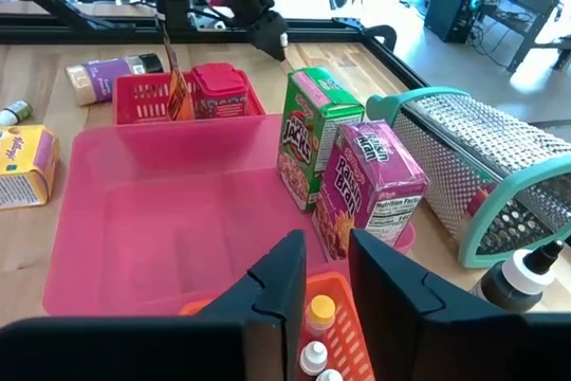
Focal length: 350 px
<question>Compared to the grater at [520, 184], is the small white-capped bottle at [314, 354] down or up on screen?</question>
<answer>down</answer>
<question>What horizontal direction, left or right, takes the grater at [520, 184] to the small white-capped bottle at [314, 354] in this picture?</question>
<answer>left</answer>
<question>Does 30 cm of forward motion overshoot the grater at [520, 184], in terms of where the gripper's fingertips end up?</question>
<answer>yes</answer>
